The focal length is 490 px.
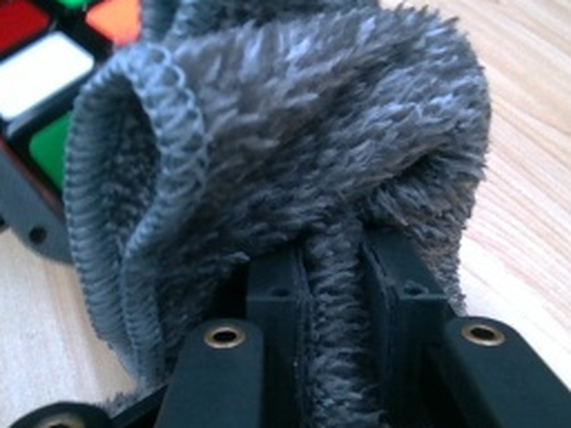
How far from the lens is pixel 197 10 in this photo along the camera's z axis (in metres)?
0.07

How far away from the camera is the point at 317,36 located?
7.5 cm

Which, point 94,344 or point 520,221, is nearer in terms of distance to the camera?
point 94,344

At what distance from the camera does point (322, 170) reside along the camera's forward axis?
0.08 metres

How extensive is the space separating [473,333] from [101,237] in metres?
0.06

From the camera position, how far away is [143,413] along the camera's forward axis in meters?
0.06

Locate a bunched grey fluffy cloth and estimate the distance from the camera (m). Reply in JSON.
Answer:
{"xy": [302, 123], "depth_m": 0.076}

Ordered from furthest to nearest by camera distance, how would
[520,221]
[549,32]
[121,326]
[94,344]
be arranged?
[549,32] → [520,221] → [94,344] → [121,326]

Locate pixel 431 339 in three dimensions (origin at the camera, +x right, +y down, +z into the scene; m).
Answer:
(0.022, 0.019, 0.073)

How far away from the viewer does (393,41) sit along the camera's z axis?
0.264ft

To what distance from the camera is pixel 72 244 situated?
7.5 cm

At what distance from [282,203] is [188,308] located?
2.4 centimetres

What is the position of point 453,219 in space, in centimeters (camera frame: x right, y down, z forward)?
(3.2, 0.1, 9.1)

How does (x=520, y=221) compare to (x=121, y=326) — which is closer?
(x=121, y=326)

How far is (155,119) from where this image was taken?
0.06m

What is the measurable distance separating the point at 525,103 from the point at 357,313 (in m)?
0.24

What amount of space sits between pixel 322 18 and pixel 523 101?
0.24 metres

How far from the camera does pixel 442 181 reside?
3.40 inches
